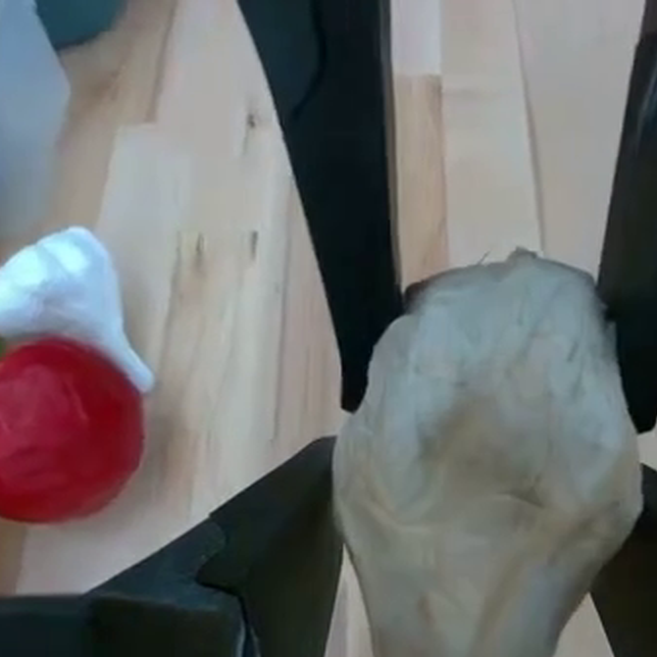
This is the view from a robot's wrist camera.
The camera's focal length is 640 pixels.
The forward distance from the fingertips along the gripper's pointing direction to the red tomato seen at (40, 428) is 0.095 metres.
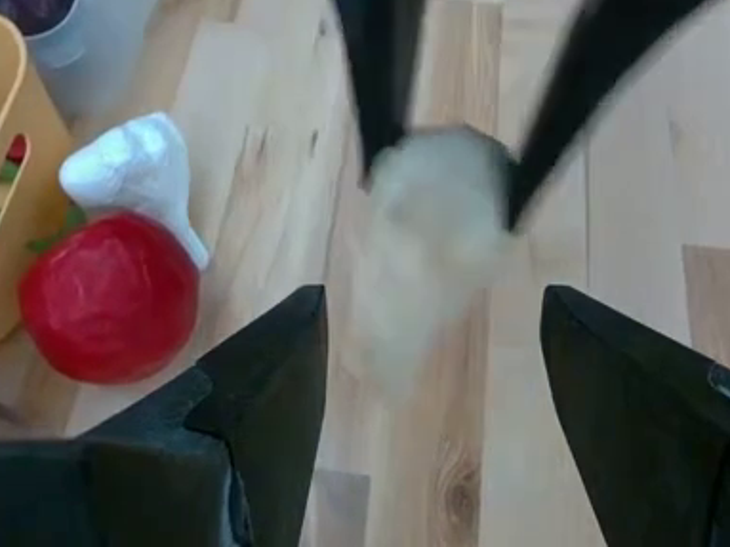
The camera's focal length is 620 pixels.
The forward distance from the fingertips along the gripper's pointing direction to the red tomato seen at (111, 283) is 0.107 metres.
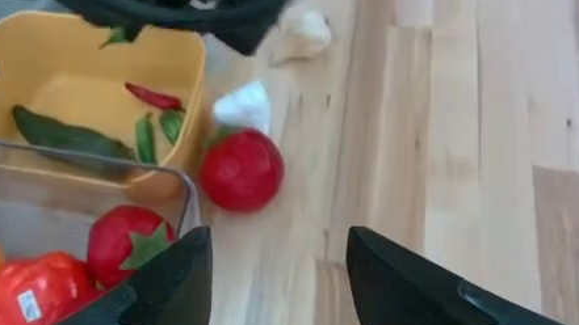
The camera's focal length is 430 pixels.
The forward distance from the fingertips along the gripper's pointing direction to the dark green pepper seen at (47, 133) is 0.278 metres.
